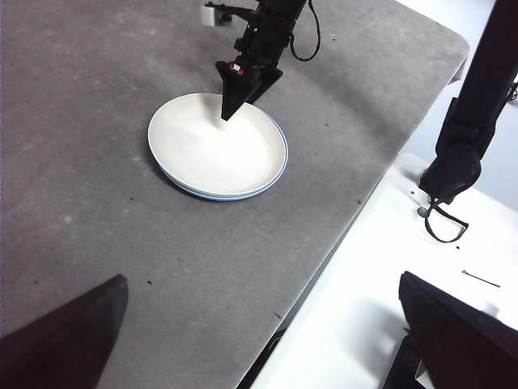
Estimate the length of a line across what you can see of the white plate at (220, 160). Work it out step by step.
Physical size ≈ 20.8 cm
Opposite edges: (149, 126), (283, 168)
Apparent size = √((283 - 149)² + (168 - 126)²) = 140 px
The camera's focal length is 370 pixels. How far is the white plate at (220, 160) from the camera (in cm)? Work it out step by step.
Distance = focal length · physical size / apparent size = 370 · 20.8 / 140 = 55.0 cm
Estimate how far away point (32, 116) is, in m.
0.547
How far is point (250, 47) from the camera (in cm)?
50.8
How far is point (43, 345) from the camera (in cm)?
8.2
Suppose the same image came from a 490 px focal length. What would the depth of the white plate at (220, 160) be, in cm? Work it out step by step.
Distance = focal length · physical size / apparent size = 490 · 20.8 / 140 = 72.8 cm
